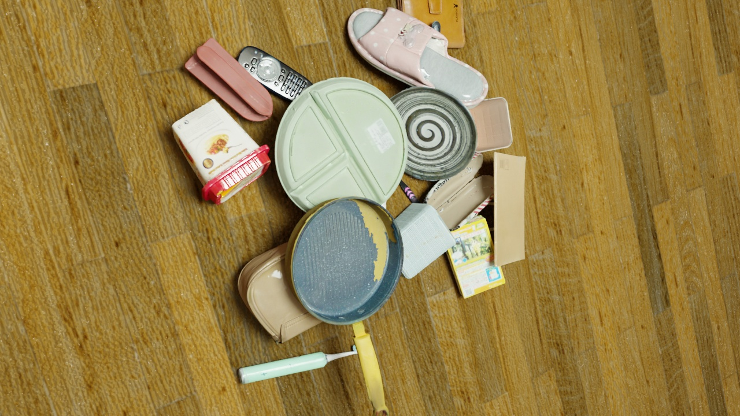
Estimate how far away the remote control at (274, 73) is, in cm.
87.4
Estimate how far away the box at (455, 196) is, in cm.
98.8
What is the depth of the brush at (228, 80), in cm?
82.5
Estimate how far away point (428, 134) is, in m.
0.913
